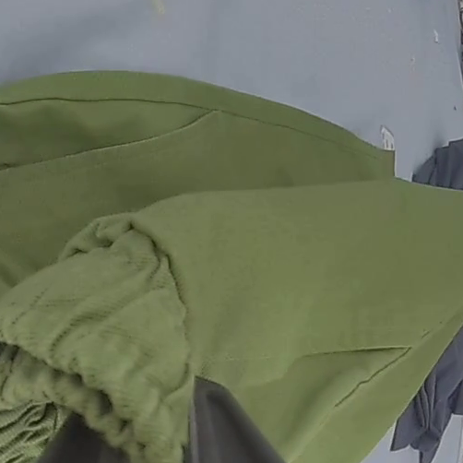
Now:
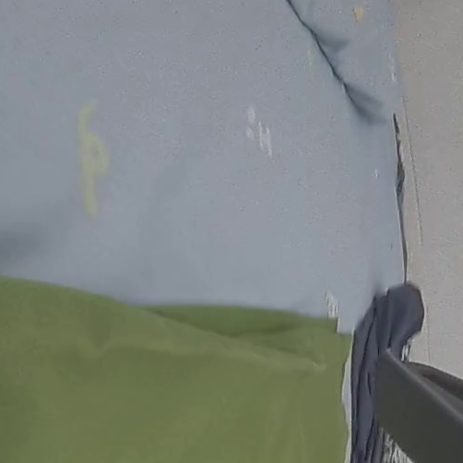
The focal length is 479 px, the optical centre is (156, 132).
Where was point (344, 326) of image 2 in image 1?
[402, 165]
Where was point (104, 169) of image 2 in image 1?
out of view
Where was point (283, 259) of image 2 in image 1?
[334, 86]
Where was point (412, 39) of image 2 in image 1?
out of view
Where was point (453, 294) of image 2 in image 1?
out of view
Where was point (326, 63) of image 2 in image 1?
out of view
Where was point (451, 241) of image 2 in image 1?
out of view
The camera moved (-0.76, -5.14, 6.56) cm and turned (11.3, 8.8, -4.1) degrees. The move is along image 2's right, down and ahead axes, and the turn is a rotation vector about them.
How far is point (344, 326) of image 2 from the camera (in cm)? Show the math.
Same point in image 1: (402, 165)
Lens distortion: too large to triangulate
Estimated depth ≈ 49.8 cm
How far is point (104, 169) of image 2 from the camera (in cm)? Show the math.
Same point in image 1: out of view, so can't triangulate
Estimated depth ≈ 22.2 cm
